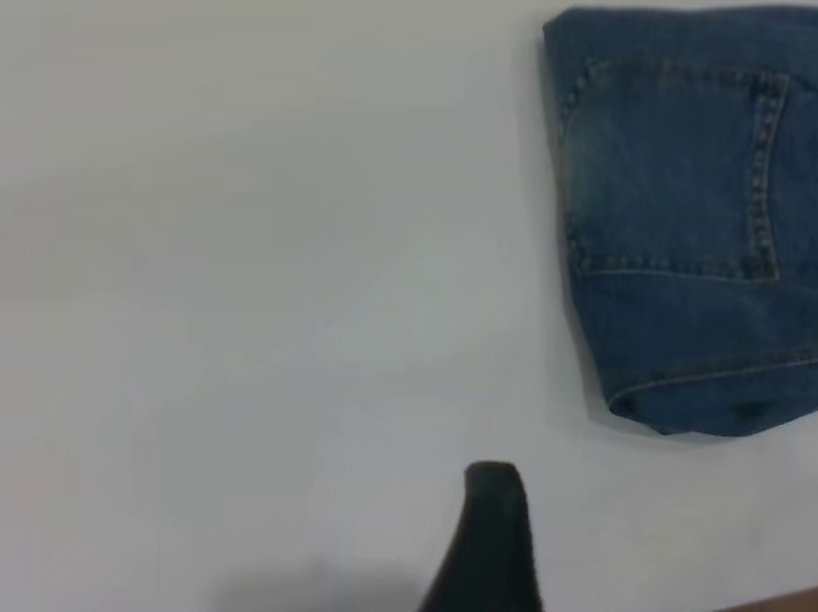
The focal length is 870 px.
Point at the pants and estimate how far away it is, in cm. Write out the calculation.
Location: (720, 210)
Edges: (703, 10), (703, 432)
Size in pixels = 432 - 10 = 422 px
Actual size: about 23.4 cm
Distance from the camera = focal length * actual size / size in pixels = 870 * 23.4 / 422 = 48.2 cm
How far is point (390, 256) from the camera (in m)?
0.484
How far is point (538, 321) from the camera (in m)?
0.484
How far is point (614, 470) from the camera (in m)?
0.469
